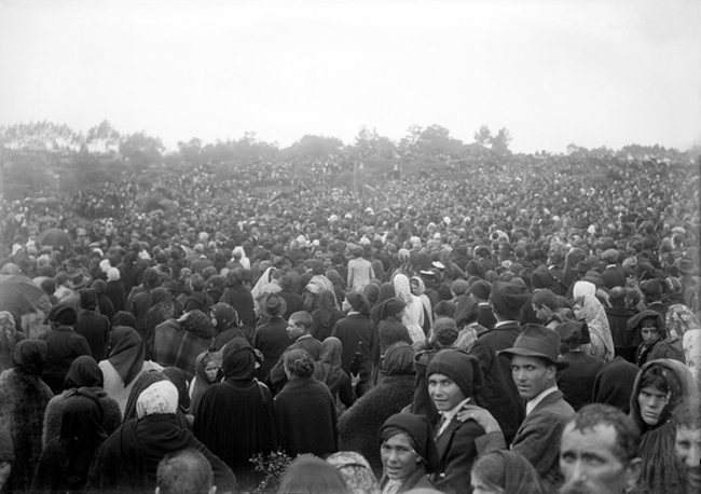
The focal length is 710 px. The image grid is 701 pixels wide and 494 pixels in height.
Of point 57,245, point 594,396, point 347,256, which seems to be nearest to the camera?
point 594,396

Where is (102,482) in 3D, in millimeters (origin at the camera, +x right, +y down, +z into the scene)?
(-1295, 1233, 3697)

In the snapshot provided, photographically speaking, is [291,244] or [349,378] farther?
[291,244]

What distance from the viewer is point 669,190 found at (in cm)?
1706

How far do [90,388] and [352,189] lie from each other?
99.5ft

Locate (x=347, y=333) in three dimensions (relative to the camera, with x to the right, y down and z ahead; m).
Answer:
(-0.03, 0.82, 6.66)

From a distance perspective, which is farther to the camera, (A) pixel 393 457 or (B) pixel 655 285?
(B) pixel 655 285

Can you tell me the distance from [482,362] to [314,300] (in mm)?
3596

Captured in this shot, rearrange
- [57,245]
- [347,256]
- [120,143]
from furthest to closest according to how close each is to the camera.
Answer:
[120,143] > [57,245] > [347,256]

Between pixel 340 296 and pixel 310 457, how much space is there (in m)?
6.15

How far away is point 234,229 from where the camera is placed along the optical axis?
15727mm

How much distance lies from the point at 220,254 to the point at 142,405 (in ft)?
23.4

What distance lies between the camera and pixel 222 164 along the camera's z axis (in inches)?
1391

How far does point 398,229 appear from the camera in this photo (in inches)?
634

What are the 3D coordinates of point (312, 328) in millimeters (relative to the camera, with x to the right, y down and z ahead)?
(-401, 854, 7406)

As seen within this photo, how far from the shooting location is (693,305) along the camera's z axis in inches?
215

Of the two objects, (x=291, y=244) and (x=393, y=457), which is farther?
(x=291, y=244)

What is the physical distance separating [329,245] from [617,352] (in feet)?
20.1

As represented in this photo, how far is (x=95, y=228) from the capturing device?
17625 millimetres

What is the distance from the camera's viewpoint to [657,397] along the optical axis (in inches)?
126

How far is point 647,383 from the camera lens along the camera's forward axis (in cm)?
326

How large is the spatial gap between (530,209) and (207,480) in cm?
1864

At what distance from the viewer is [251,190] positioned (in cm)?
3291
